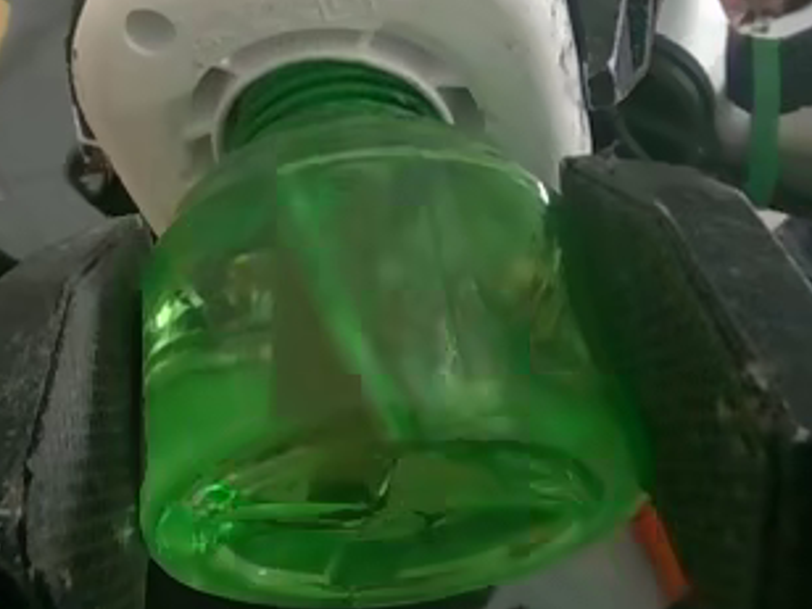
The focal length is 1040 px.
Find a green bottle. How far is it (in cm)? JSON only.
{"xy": [386, 415], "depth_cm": 7.9}
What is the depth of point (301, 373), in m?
0.082
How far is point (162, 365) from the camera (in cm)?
8.8
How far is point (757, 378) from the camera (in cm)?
6.3
